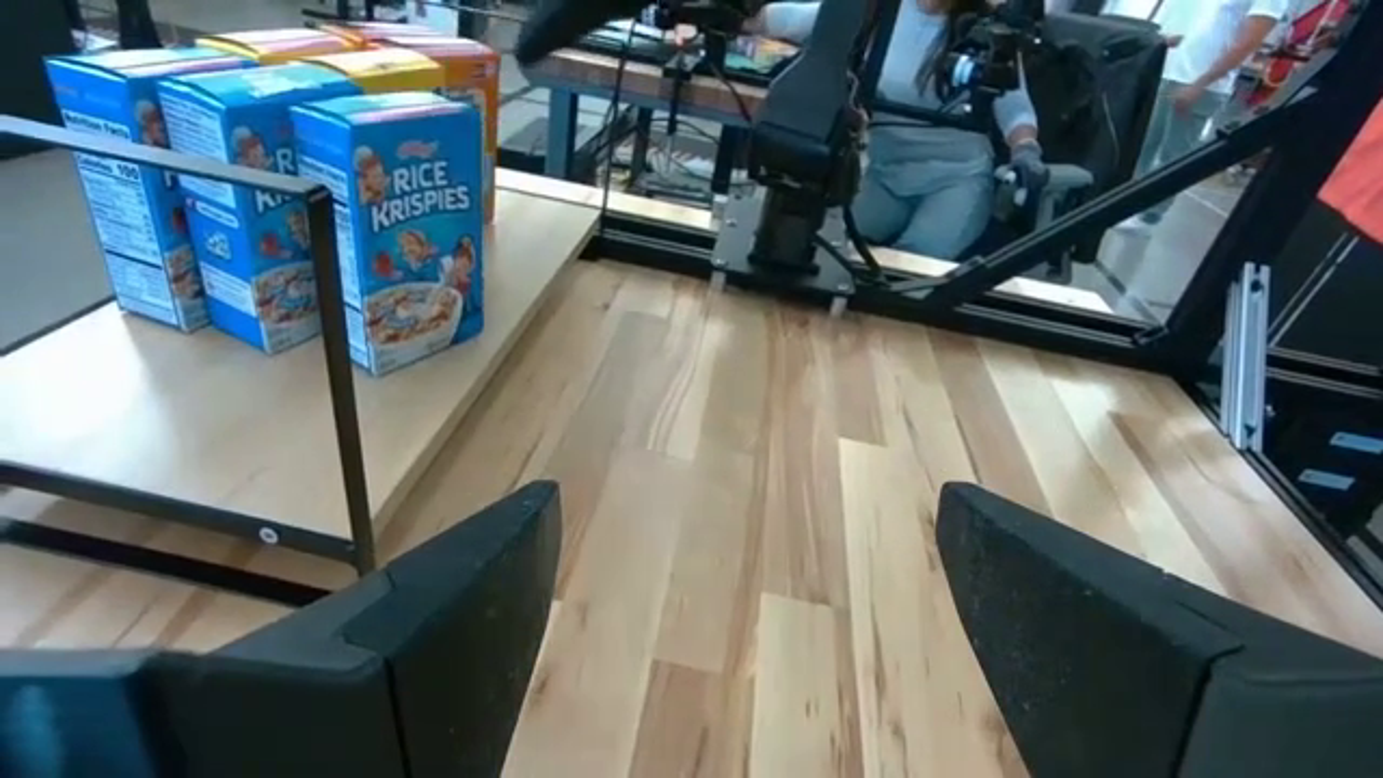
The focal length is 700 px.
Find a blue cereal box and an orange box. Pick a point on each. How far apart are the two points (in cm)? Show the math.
Blue cereal box: at (385, 143), depth ≈ 30.5 cm
Orange box: at (467, 61), depth ≈ 43.9 cm
Offset in the image plane ≈ 10.1 cm
Depth offset = 43.9 - 30.5 = 13.4 cm
Distance = √(offset in the image plane² + depth offset²) = √(10.1² + 13.4²) = 16.8 cm
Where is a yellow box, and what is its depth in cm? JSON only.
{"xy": [271, 46], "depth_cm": 36.5}
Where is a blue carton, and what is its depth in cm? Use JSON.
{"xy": [102, 83], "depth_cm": 28.8}
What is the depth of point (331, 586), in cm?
29.1
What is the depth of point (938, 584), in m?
0.35
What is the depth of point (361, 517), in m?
0.26
